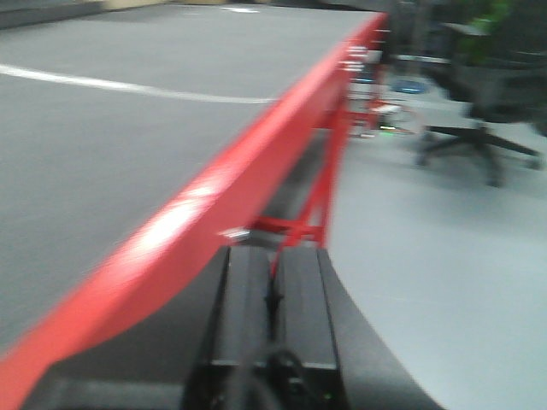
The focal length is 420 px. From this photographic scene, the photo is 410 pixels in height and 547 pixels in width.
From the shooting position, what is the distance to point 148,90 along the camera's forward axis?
666 millimetres

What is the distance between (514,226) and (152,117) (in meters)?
2.08

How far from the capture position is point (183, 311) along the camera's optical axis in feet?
0.28

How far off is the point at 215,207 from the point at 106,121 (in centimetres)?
24.9

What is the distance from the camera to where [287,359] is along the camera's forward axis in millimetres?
77

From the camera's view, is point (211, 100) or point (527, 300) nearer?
point (211, 100)

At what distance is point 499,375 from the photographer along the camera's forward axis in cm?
134.6

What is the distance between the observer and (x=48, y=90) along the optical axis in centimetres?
64.8

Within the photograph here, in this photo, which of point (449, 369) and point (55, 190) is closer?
point (55, 190)

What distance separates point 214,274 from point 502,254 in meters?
2.10

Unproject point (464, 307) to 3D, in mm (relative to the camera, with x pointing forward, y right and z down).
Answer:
(1610, 763, 462)

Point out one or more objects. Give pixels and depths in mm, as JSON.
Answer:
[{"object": "grey-topped table", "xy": [197, 213], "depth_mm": 343}]

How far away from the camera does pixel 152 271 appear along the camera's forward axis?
0.922 ft

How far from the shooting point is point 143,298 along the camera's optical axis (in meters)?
0.27

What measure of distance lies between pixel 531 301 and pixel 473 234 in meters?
0.45

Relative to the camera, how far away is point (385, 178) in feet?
8.48

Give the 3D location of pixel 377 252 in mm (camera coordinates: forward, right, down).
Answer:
(1899, 512, 301)

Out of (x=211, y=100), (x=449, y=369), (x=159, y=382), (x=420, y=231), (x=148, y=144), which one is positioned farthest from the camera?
(x=420, y=231)
